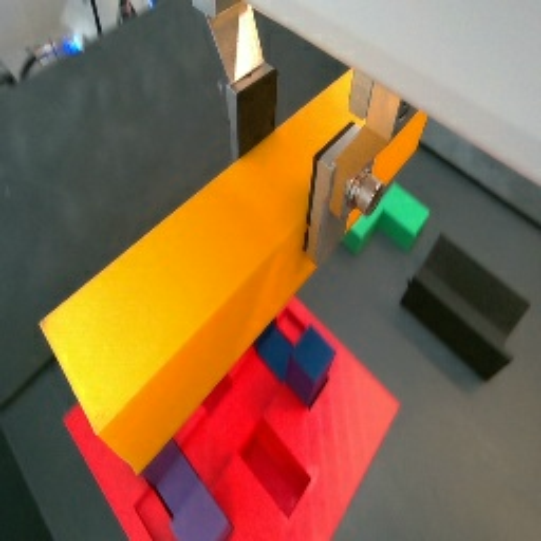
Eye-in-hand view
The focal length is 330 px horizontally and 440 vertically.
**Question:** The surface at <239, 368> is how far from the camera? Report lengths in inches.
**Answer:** 13.3 in

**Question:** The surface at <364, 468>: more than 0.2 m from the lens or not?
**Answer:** Yes

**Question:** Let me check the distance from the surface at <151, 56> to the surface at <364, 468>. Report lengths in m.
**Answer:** 0.442 m

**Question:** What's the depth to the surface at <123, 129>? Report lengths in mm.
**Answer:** 417 mm

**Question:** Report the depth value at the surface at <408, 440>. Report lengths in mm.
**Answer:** 362 mm

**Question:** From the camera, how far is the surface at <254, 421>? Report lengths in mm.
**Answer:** 325 mm

